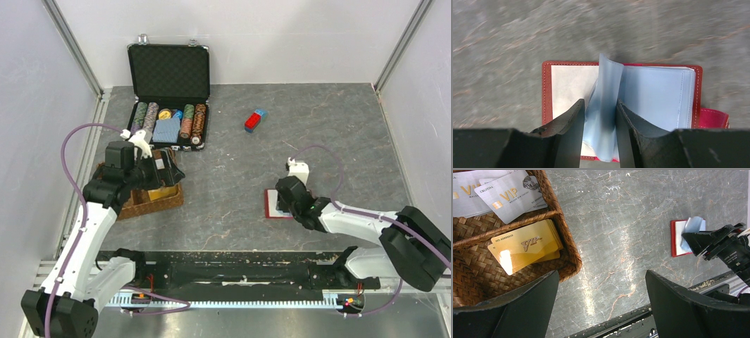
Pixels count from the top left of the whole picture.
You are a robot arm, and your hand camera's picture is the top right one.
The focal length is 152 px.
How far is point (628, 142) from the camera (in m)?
0.076
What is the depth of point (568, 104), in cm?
16.2
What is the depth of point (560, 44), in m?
0.158
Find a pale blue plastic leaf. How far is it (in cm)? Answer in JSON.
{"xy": [606, 84], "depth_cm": 14.6}
